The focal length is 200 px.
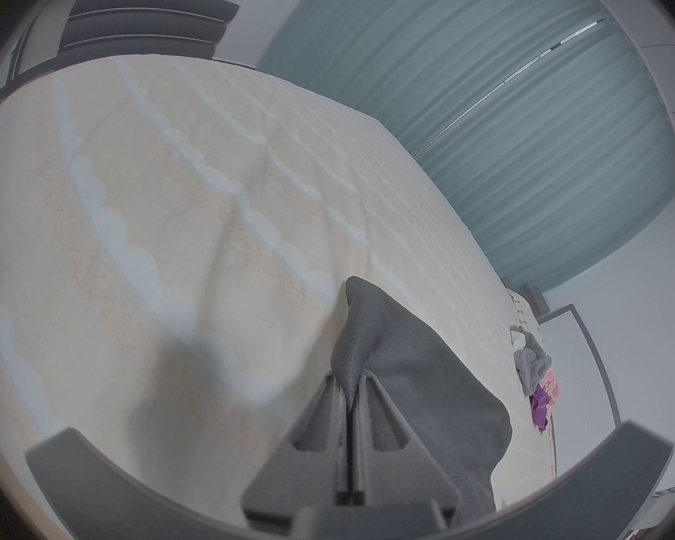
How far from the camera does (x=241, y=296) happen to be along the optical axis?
0.10m

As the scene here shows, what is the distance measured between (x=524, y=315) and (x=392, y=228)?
140.9 cm

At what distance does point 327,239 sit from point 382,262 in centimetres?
7.1

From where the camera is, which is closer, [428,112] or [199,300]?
[199,300]

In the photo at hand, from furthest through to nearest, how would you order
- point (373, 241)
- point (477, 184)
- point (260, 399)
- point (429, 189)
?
point (477, 184), point (429, 189), point (373, 241), point (260, 399)

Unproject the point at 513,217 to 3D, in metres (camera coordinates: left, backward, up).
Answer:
(-1.334, -1.181, 0.403)

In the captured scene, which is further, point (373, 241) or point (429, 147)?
point (429, 147)

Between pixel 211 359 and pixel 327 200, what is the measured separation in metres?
0.17

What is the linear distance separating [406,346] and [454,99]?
5.261ft

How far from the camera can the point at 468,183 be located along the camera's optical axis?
1.22m

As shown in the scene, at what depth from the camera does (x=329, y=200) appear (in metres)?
0.20

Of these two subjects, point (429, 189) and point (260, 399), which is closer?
point (260, 399)

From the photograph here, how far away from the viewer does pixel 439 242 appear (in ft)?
1.34

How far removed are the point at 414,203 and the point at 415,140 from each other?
1.15 metres

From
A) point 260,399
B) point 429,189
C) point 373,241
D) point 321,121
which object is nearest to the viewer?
point 260,399

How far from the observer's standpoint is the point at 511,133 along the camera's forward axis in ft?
2.94

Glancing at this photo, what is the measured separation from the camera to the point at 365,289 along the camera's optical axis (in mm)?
137

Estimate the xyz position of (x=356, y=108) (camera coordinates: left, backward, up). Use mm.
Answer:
(-126, -1227, 1184)

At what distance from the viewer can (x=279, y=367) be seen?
93 millimetres

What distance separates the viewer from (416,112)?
1099 millimetres

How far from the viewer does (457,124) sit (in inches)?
40.67

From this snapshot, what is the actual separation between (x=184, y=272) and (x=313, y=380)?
86mm

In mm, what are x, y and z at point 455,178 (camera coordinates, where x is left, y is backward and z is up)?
(-845, -1237, 665)
